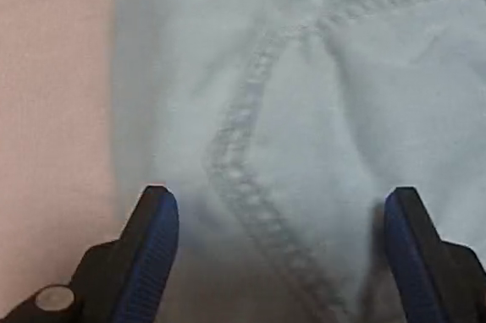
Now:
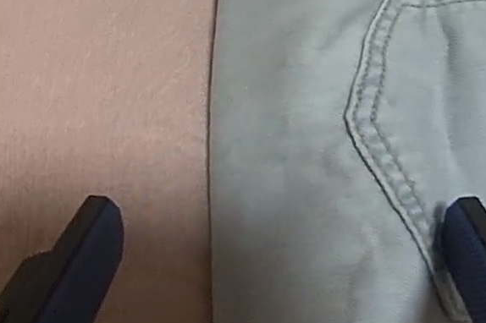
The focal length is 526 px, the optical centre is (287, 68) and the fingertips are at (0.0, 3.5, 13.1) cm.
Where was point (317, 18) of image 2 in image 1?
[179, 70]
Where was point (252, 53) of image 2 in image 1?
[134, 112]
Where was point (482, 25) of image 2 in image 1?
[369, 36]
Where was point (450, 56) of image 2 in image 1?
[341, 72]
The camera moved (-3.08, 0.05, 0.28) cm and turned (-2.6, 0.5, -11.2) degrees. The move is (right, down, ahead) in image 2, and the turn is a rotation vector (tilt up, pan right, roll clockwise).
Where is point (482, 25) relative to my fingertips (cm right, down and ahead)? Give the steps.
In image 1: (369, 36)
Lens distortion: too large to triangulate
Depth by eye: about 15.5 cm
Right of the camera: about 6.0 cm
Down from the camera: about -1.3 cm
From the fingertips = (right, down, depth) - fingertips = (6.0, -1.3, 15.5) - (0.0, 3.5, 13.1) = (6.0, -4.8, 2.4) cm
Would the fingertips close on that exact spot? no
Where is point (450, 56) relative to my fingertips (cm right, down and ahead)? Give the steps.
In image 1: (341, 72)
Lens distortion: small
Corrected for the turn = (341, 72) rotated by (2.6, -0.5, 11.2) degrees = (337, 58)
Parallax in x = 337 - 450 = -113 px
Pixels from centre = 337 - 287 = 50 px
Depth = (focal length * move right - pixels from centre * move ahead) / parallax = (526 * (-3.08) - 50 * 0.28) / (-113) = (-1620.08 - 14) / (-113) = -1634.08 / (-113) = 14.5 cm
Right of the camera = (x - centre x) * depth / focal length = (450 - 287) * 14.5 / 526 = 4.5 cm
Down from the camera = (y - centre y) * depth / focal length = (56 - 68) * 14.5 / 526 = -0.3 cm
From the fingertips = (right, down, depth) - fingertips = (4.5, -0.3, 14.5) - (0.0, 3.5, 13.1) = (4.5, -3.8, 1.4) cm
Would the fingertips close on that exact spot? no
